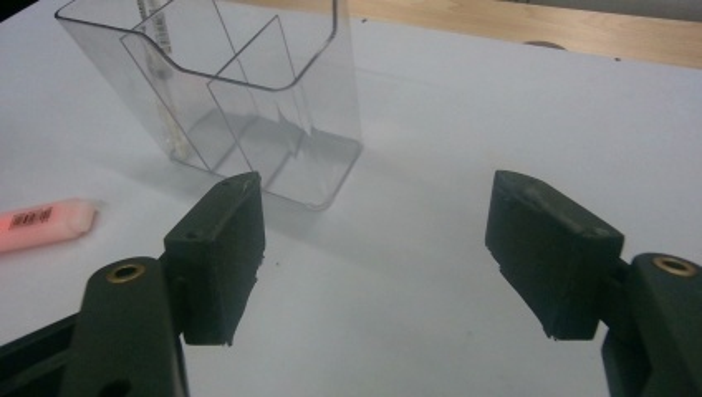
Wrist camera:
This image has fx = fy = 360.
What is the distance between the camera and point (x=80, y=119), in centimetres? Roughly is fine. Roughly 29 centimetres.
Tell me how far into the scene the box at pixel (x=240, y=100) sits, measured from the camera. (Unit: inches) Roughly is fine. Roughly 6 inches.
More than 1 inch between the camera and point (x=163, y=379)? Yep.
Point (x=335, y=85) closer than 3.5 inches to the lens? Nope.
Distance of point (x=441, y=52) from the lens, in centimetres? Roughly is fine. Roughly 29 centimetres.
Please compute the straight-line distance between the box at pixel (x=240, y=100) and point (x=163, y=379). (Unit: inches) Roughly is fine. Roughly 5 inches.
